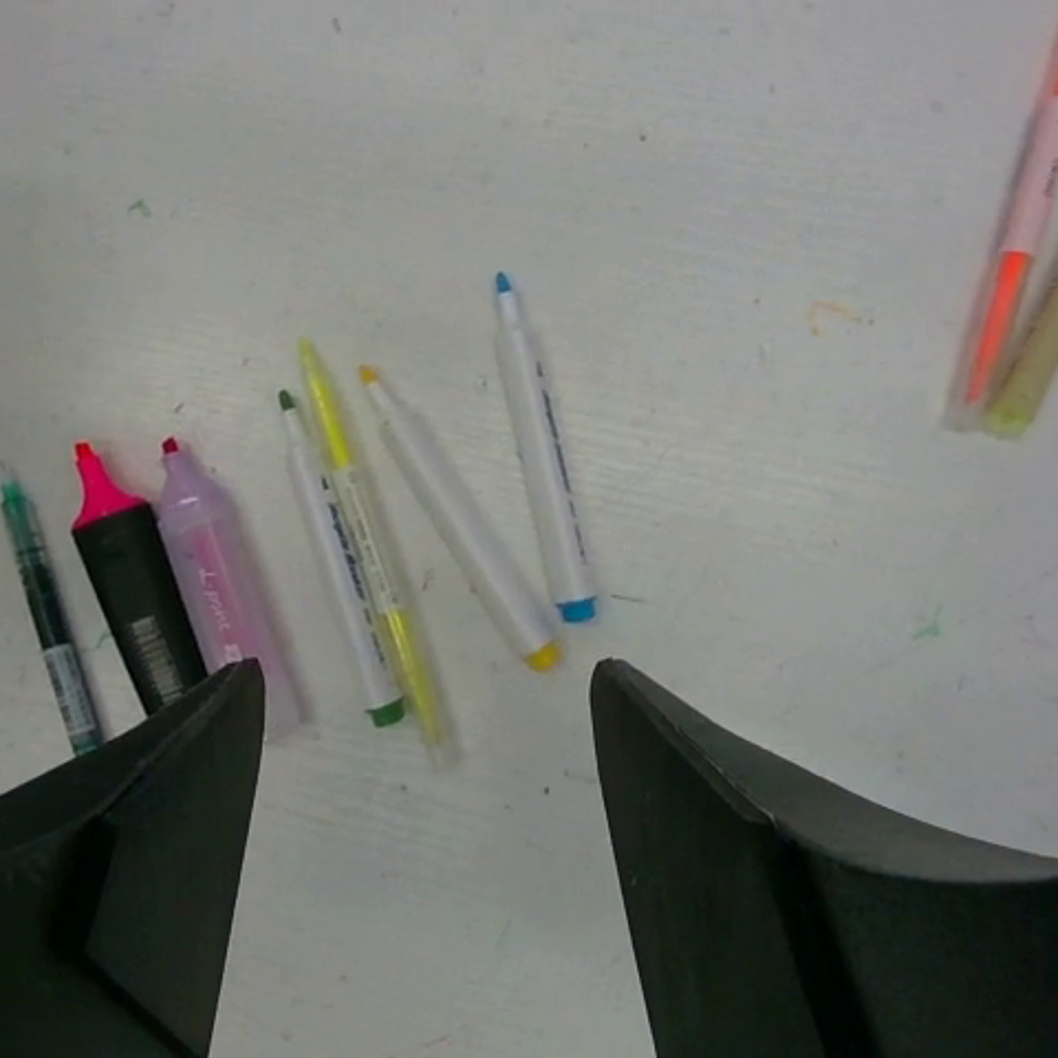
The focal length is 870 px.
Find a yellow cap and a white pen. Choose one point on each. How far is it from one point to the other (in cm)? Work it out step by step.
Yellow cap: pixel (545, 660), depth ≈ 27.0 cm
White pen: pixel (516, 611), depth ≈ 27.0 cm
Difference in the image plane ≈ 1.8 cm
Depth difference = 27.0 − 27.0 = 0.0 cm
Straight-line distance = √(difference in the image plane² + depth difference²) = √(1.8² + 0.0²) = 1.8 cm
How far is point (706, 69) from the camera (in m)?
0.27
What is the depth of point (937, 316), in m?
0.26
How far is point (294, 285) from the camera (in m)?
0.28
